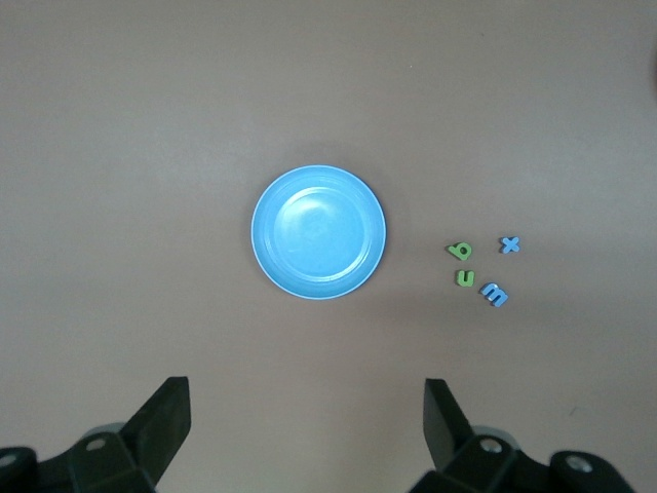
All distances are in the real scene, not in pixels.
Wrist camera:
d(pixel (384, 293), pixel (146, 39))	21 inches
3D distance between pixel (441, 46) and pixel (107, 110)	20 inches
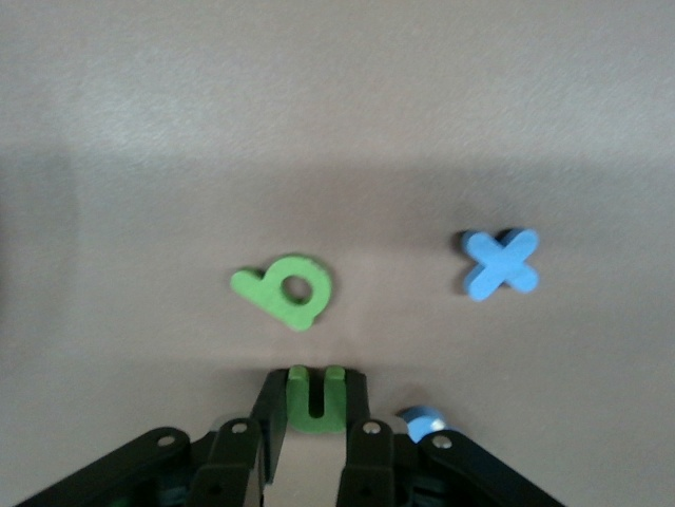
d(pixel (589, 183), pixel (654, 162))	1 inch
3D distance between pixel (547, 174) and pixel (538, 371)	3 inches
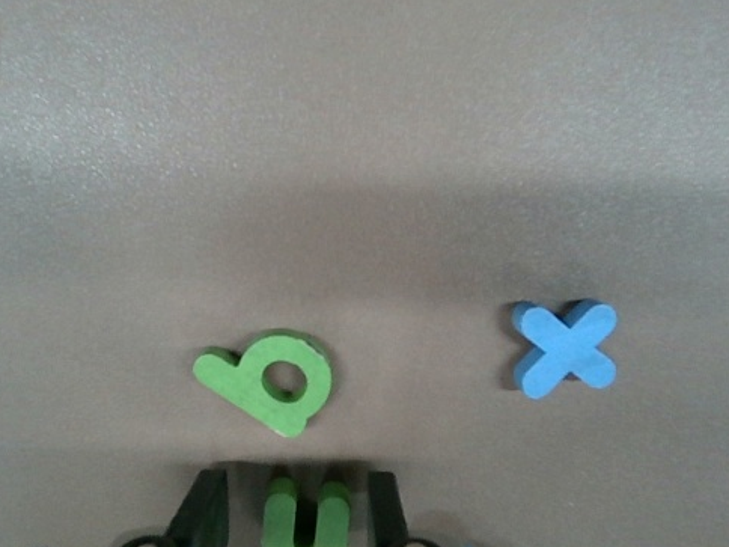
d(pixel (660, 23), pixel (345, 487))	6 inches
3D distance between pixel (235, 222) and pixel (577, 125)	3 inches
